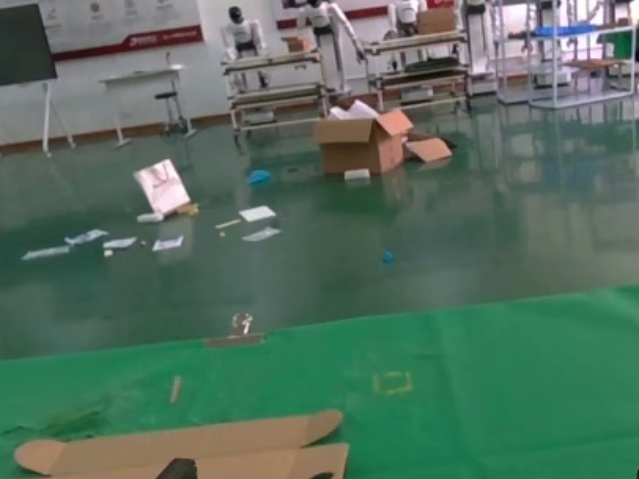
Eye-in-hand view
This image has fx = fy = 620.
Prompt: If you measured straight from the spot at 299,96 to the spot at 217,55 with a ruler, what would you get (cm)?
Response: 136 centimeters

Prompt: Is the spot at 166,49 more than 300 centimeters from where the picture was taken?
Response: Yes

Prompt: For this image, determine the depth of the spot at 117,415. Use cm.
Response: 66 centimeters

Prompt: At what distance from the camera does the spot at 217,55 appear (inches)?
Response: 279 inches

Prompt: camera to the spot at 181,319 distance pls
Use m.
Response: 2.75 meters

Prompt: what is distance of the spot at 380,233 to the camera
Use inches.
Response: 133 inches

